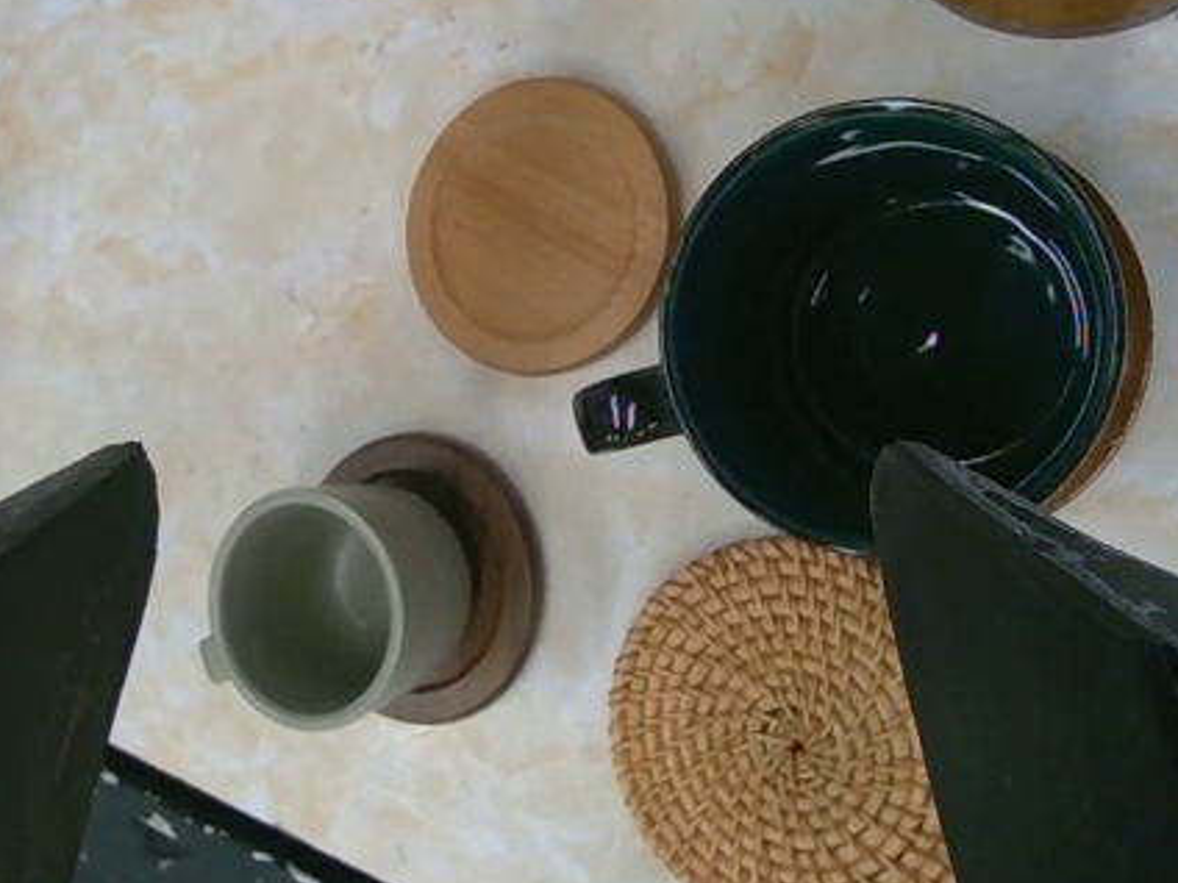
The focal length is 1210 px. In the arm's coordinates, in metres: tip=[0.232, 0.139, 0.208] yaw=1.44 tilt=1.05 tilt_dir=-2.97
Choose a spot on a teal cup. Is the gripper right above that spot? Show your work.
Teal cup: pixel (896, 306)
Going straight down, the gripper lands at: (795, 452)
Gap right in the picture ≈ 0.013 m
Gap up in the picture ≈ 0.037 m
Picture right, in the arm's axes = (cos(yaw), sin(yaw)) = (cos(1.44), sin(1.44)) = (0.130, 0.991)
Picture up, in the arm's axes = (-sin(yaw), cos(yaw)) = (-0.991, 0.130)
Move = gap right * picture right + gap up * picture up = 0.013 * (0.130, 0.991) + 0.037 * (-0.991, 0.130) = (-0.035, 0.018) m
Target = tip + move = (0.232, 0.139) + (-0.035, 0.018) = (0.197, 0.157) m
Length of the move = sqrt((-0.035)^2 + 0.018^2) = 0.039 m
Lined up (within 0.02 m)? 0.039 >= 0.02, so no
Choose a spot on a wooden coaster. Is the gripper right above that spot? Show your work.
Wooden coaster: pixel (540, 223)
Going straight down, the gripper lands at: (795, 452)
Gap right in the picture ≈ -0.092 m
Gap up in the picture ≈ 0.068 m
Picture right, in the arm's axes = (cos(yaw), sin(yaw)) = (cos(1.44), sin(1.44)) = (0.130, 0.991)
Picture up, in the arm's axes = (-sin(yaw), cos(yaw)) = (-0.991, 0.130)
Move = gap right * picture right + gap up * picture up = -0.092 * (0.130, 0.991) + 0.068 * (-0.991, 0.130) = (-0.079, -0.082) m
Target = tip + move = (0.232, 0.139) + (-0.079, -0.082) = (0.153, 0.057) m
Length of the move = sqrt((-0.079)^2 + (-0.082)^2) = 0.114 m
Lined up (within 0.02 m)? 0.114 >= 0.02, so no
